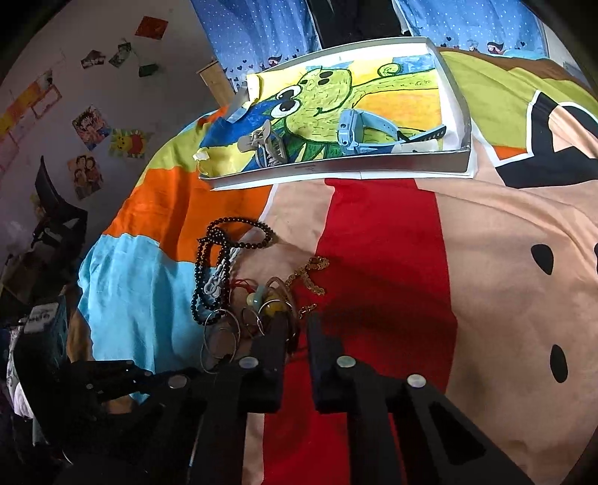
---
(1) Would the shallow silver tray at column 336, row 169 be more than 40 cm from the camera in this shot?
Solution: no
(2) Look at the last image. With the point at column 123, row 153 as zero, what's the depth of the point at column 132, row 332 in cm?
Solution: -120.6
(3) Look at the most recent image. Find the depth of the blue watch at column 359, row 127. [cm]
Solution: 19.8
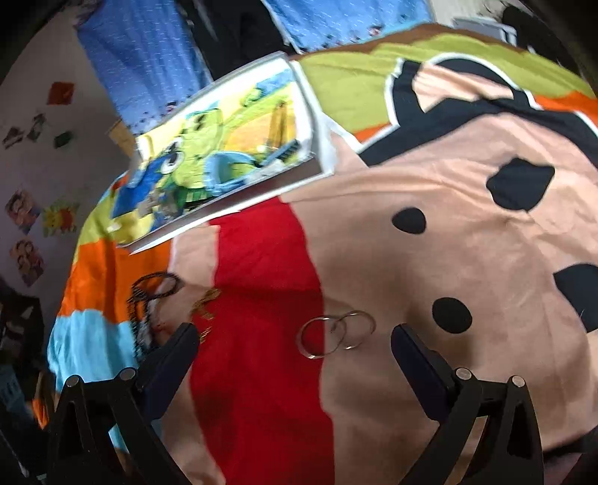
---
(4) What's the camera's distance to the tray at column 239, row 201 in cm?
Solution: 24.9
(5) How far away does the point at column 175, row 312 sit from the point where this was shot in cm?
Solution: 21.2
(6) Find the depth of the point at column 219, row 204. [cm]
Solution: 24.5
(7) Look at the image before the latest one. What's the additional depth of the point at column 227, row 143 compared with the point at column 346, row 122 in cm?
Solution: 15.0
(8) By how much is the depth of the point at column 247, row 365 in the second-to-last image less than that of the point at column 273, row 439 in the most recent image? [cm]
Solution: 4.6
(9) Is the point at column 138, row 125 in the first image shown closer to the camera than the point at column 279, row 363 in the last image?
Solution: no
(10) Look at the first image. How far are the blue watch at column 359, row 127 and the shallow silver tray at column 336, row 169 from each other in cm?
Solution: 5.3
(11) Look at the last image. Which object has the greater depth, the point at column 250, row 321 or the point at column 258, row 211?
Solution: point at column 258, row 211
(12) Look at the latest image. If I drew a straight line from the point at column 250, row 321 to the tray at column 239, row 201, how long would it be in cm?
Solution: 13.9
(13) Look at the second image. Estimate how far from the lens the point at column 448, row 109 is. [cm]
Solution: 18.7
